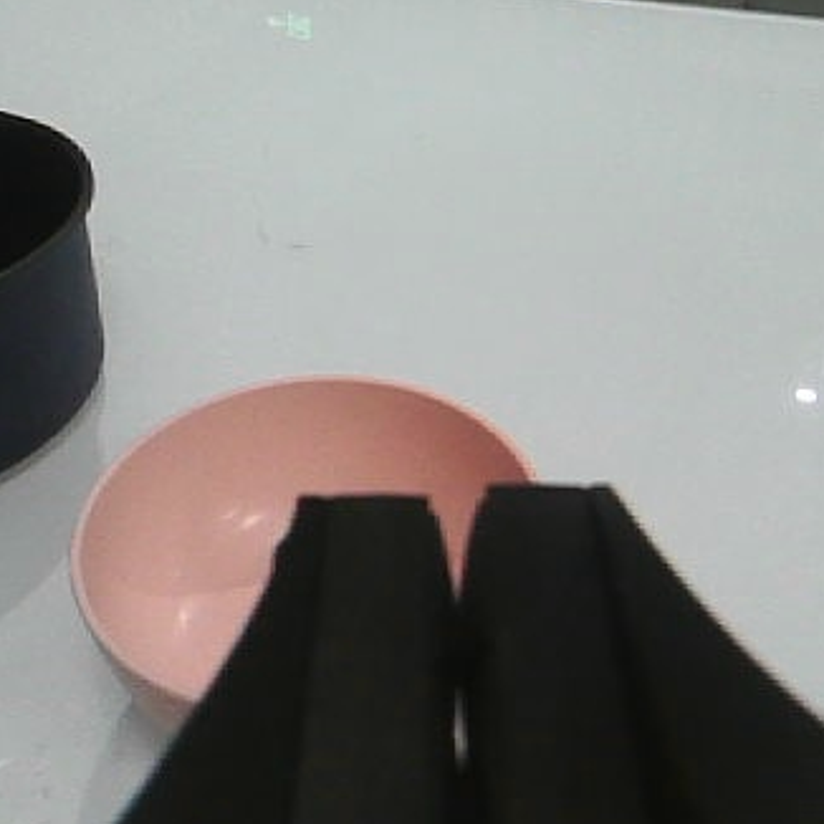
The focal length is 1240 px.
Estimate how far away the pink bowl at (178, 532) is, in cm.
38.3
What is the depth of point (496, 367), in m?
0.516
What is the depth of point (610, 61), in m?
0.795
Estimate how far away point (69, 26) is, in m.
0.842
